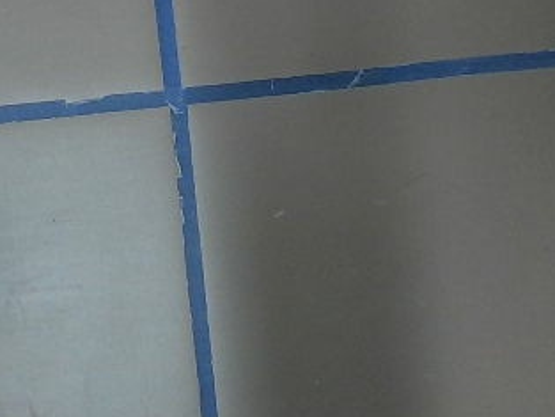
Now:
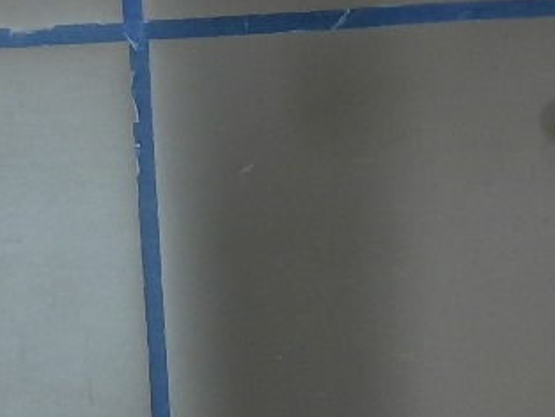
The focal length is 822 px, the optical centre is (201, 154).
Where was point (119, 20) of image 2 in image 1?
[161, 88]
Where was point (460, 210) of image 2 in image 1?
[469, 242]
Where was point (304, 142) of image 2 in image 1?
[327, 189]
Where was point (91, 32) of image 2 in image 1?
[136, 101]
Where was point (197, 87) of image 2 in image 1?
[231, 144]
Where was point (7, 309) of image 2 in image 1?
[71, 348]
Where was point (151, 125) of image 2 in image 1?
[192, 179]
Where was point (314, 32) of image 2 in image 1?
[332, 92]
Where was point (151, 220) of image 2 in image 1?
[195, 263]
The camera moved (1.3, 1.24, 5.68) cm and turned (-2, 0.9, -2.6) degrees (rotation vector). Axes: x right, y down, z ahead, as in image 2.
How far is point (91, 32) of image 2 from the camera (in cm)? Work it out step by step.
In image 1: (136, 101)
Lens distortion: small
Without the rotation = (136, 101) rotated by (2, -0.9, 2.6) degrees = (126, 69)
Disparity in y = 69 − 32 = 37 px
Pixels from centre = 69 − 154 = -85 px
Depth = (focal length × move down − pixels from centre × move ahead) / disparity = (822 × 1.24 − (-85) × 5.68) / 37 = (1019.28 − (-482.8)) / 37 = 1502.08 / 37 = 40.6 cm
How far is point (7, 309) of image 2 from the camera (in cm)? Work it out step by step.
In image 1: (71, 348)
Lens distortion: small
Without the rotation = (71, 348) rotated by (2, -0.9, 2.6) degrees = (51, 312)
Disparity in x = 51 − 7 = 44 px
Pixels from centre = 51 − 201 = -150 px
Depth = (focal length × move right − pixels from centre × move ahead) / disparity = (822 × 1.3 − (-150) × 5.68) / 44 = (1068.6 − (-852)) / 44 = 1920.6 / 44 = 43.6 cm
